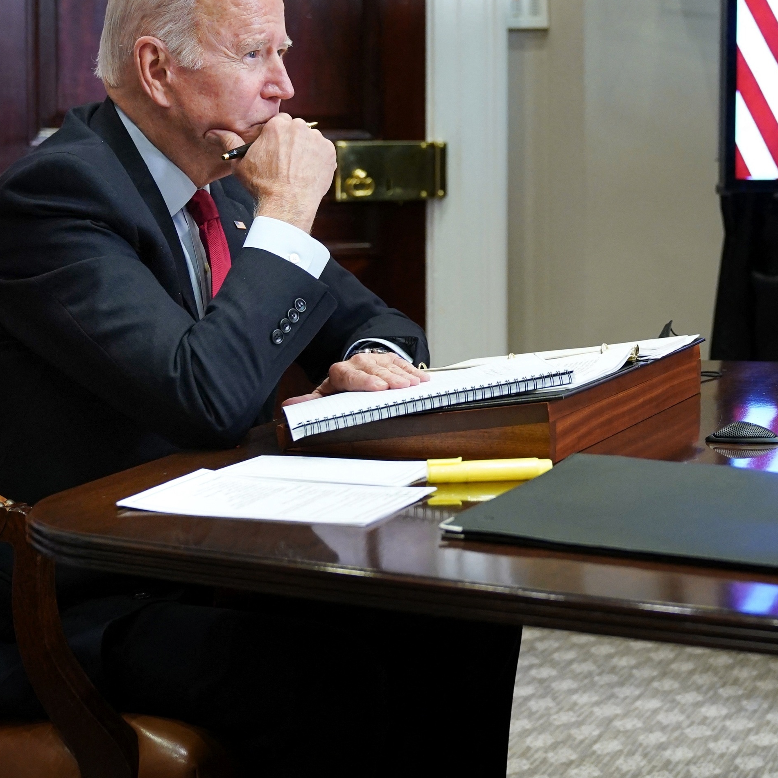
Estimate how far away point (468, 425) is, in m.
1.240
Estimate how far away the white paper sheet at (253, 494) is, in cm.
108.0
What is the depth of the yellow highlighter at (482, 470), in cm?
113.2
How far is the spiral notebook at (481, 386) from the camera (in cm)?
123.8
